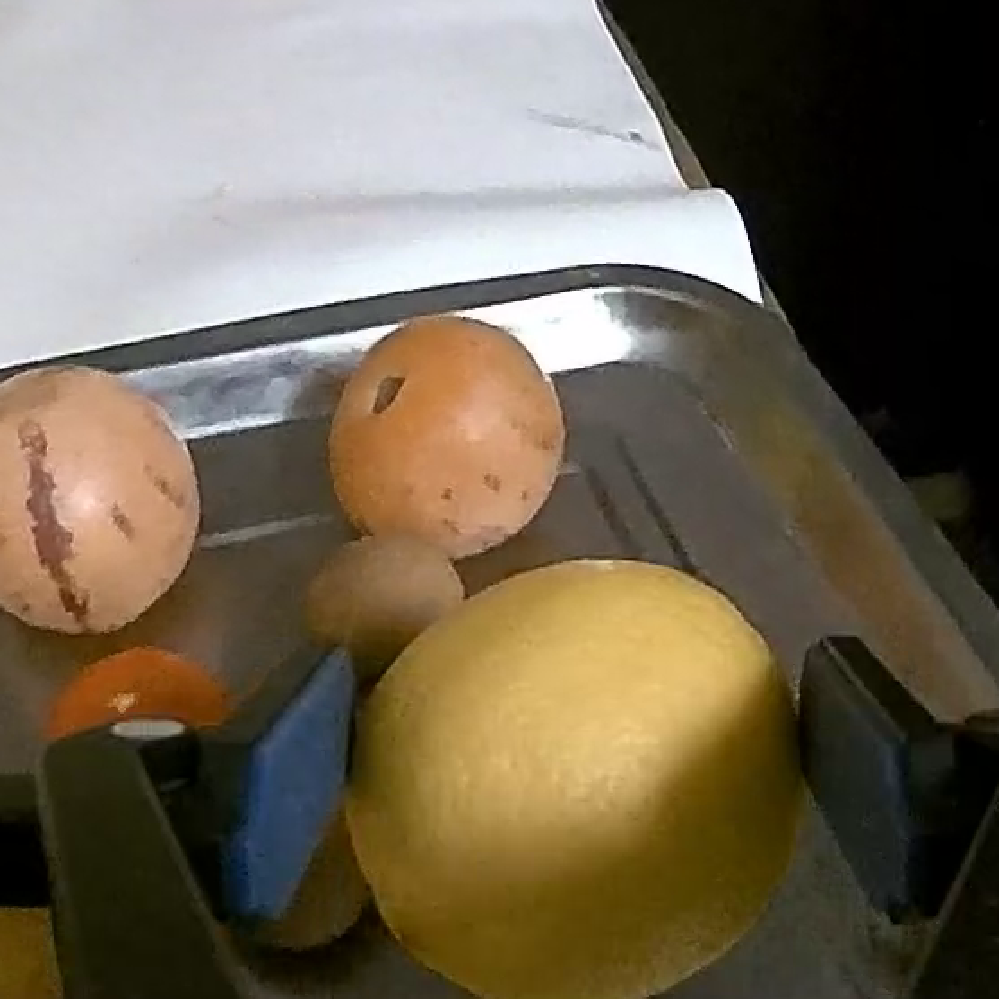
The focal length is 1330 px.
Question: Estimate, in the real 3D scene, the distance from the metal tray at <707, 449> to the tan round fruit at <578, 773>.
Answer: Somewhere around 15.6 centimeters.

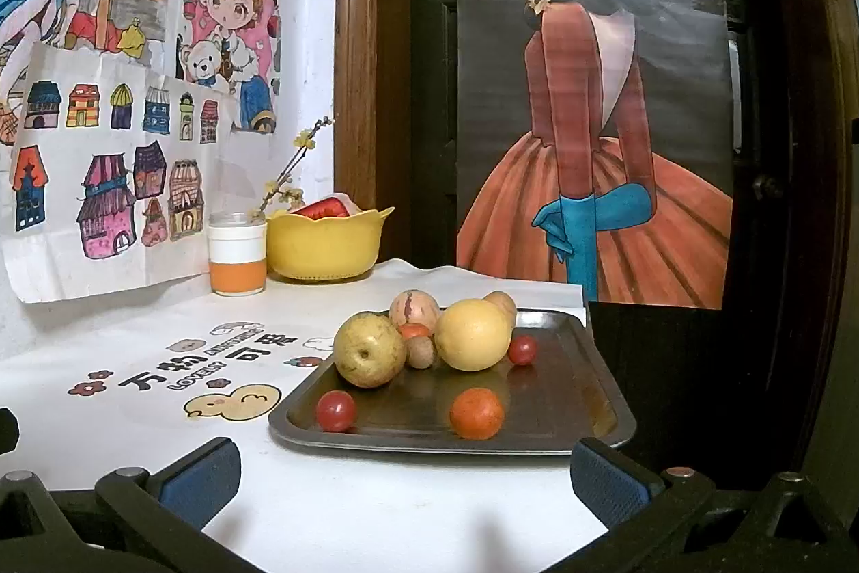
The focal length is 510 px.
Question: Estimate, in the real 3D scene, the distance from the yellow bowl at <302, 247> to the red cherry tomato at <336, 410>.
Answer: Somewhere around 44.9 centimeters.

